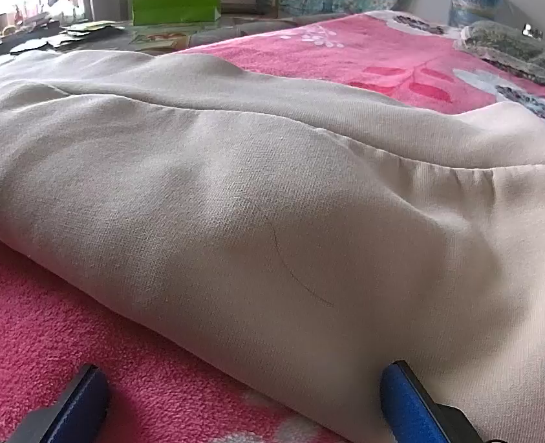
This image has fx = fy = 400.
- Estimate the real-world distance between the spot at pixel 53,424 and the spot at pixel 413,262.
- It's about 5.0 inches.
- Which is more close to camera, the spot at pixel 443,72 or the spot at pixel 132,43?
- the spot at pixel 443,72
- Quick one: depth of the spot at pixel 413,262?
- 5.4 inches from the camera.
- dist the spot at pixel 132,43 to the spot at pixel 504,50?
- They're about 44.5 inches apart.
